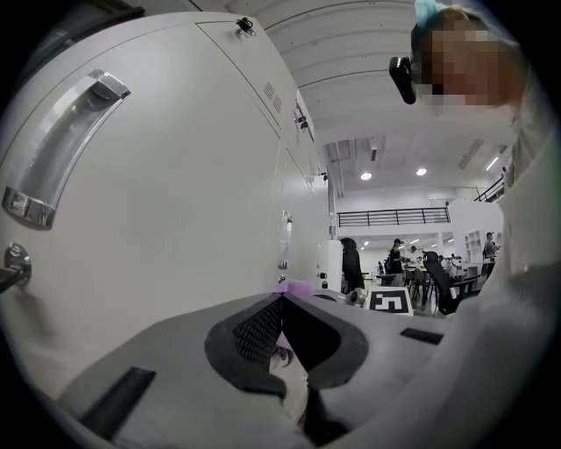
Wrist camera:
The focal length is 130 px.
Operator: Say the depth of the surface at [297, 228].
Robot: 30.6 cm.
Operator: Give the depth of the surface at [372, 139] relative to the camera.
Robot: 330.8 cm.
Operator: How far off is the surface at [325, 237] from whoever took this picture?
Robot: 64.3 cm.
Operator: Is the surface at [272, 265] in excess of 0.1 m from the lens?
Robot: Yep.
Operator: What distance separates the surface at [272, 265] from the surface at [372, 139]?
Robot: 511.0 cm.
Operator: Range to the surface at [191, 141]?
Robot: 9.4 cm.
